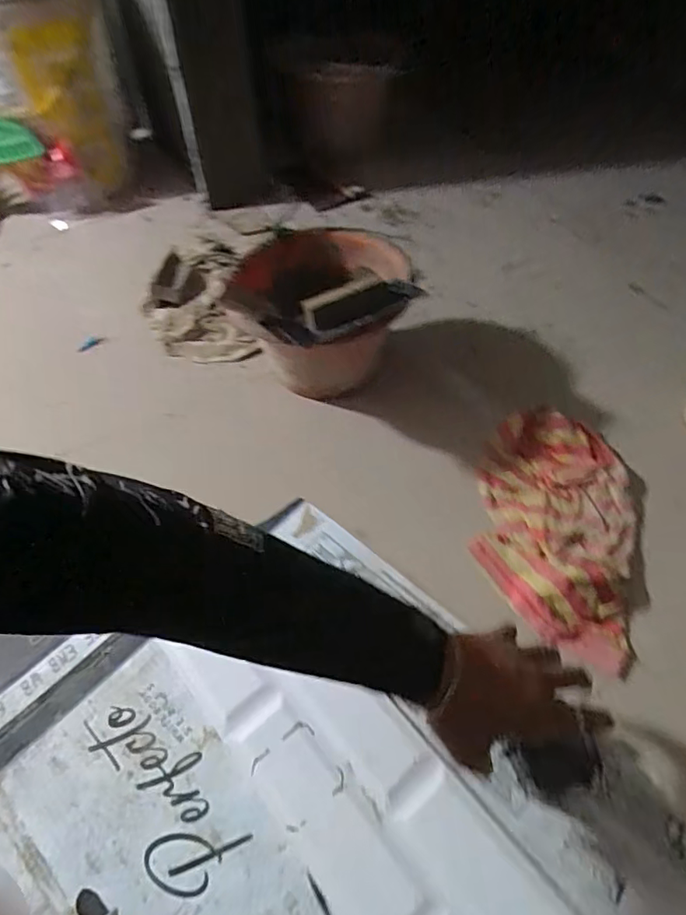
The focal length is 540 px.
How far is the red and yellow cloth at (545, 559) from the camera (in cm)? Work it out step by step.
Edges: (560, 412), (550, 645)
Actual span ≈ 28.3 cm
Apparent span = √((560 - 550)² + (645 - 412)²) = 233 px
Depth = focal length × actual span / apparent span = 540 × 28.3 / 233 = 65.6 cm
